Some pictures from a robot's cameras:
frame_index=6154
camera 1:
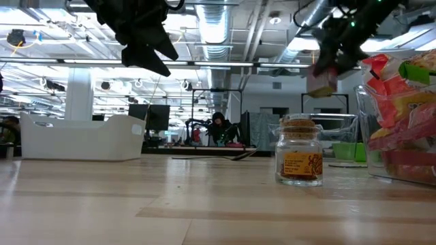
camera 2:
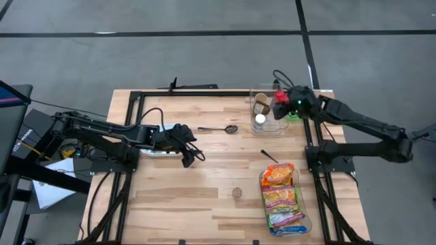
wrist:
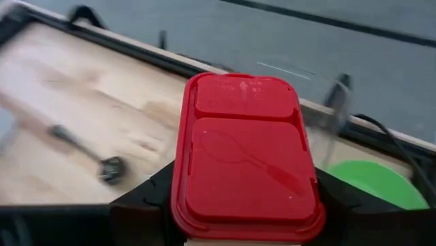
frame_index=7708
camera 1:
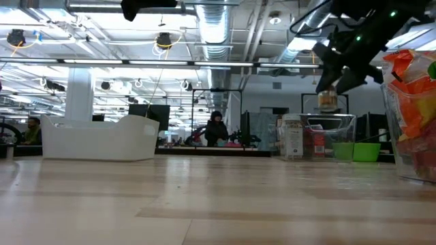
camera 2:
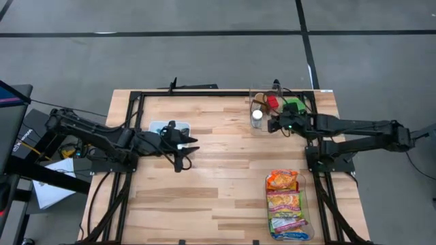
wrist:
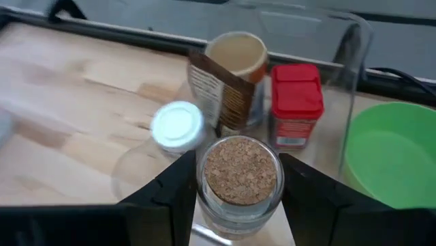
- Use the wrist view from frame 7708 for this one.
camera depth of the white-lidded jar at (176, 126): 18.7 centimetres
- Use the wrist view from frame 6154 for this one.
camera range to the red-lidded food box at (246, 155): 7.1 centimetres
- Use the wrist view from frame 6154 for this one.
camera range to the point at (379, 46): 150.8 centimetres
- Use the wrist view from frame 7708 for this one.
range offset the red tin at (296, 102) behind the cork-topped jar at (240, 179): 12.0 centimetres
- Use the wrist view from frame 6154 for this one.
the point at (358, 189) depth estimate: 6.8 centimetres
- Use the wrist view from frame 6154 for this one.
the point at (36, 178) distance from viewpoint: 35.7 centimetres
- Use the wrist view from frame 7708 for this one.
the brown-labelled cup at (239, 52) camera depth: 21.2 centimetres
